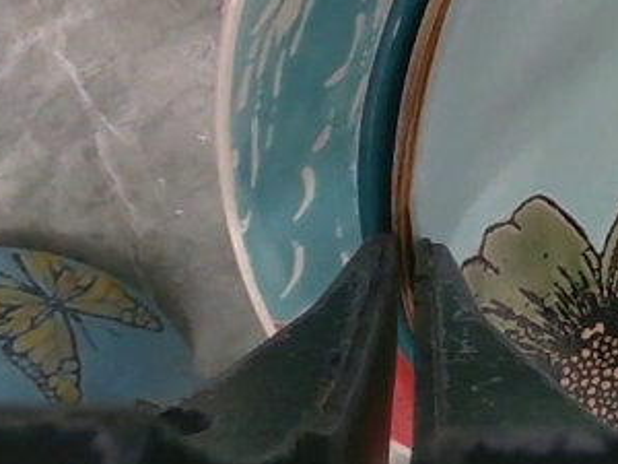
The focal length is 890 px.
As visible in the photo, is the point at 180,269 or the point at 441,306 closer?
the point at 441,306

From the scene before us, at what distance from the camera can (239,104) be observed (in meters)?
0.15

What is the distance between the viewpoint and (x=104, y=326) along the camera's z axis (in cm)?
19.1

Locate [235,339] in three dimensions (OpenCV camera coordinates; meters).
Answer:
(-0.017, 0.026, 0.228)

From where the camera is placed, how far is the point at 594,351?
0.588ft

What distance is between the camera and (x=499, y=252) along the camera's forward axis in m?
0.16

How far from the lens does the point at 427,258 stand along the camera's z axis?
13.0 cm

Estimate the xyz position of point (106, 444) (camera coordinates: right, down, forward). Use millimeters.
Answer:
(-8, 8, 36)

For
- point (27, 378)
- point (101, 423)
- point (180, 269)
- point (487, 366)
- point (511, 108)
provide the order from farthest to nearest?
1. point (180, 269)
2. point (27, 378)
3. point (511, 108)
4. point (487, 366)
5. point (101, 423)

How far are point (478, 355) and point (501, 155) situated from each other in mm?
65

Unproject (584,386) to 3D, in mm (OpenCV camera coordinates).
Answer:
(58, 32, 183)

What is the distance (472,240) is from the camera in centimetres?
15.8

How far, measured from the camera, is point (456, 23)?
0.13 metres

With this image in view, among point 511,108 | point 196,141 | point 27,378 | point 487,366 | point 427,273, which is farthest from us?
point 196,141

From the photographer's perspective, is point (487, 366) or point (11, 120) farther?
point (11, 120)

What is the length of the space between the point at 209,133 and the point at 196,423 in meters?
0.12

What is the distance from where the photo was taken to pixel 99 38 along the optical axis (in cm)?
17.7

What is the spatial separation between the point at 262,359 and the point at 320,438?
2.4 cm

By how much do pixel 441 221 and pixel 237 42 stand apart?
46 millimetres

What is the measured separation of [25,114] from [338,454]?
0.13 metres

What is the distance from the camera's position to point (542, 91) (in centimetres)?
14.5

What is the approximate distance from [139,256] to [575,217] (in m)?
0.10

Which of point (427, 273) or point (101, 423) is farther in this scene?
point (427, 273)
